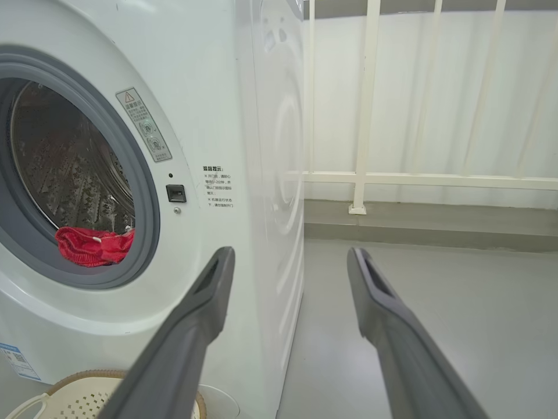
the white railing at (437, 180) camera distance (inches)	39.8
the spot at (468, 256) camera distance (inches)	37.5
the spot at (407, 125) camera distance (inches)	40.3
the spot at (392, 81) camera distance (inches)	38.5
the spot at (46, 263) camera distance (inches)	17.2
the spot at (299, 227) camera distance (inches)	25.2
